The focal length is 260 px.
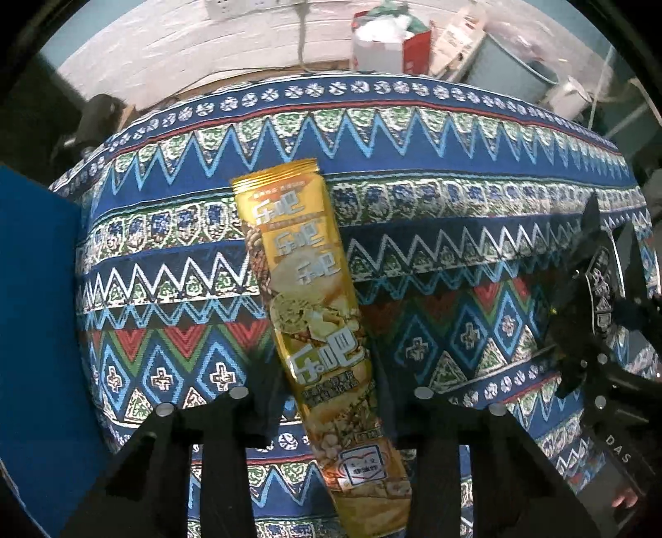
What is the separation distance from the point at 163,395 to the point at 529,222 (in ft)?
0.871

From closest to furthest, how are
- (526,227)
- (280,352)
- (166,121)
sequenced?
(280,352), (166,121), (526,227)

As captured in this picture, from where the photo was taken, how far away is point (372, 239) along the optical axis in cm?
13.6

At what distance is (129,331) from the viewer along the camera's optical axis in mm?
109

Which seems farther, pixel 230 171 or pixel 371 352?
pixel 230 171

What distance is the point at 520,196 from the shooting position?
0.463ft

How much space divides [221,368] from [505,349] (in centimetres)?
17.4

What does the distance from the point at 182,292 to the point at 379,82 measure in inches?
6.94

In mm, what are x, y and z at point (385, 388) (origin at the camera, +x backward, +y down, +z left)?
(-84, 39, -20)

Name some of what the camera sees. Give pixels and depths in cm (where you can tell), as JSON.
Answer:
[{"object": "patterned tablecloth", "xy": [455, 232], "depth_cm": 13.9}, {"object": "blue container wall", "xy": [37, 313]}, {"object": "long gold snack packet", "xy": [315, 331], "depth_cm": 9.9}]

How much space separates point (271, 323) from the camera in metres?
0.099

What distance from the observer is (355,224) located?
136mm

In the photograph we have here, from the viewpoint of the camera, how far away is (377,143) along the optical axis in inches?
5.38

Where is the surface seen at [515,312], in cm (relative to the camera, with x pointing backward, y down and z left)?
(-13.7, 2.2, -12.6)

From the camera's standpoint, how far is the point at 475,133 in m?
0.137

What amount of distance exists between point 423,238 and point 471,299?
4.8 cm

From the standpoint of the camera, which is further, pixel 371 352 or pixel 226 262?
pixel 226 262

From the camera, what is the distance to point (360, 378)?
99 millimetres
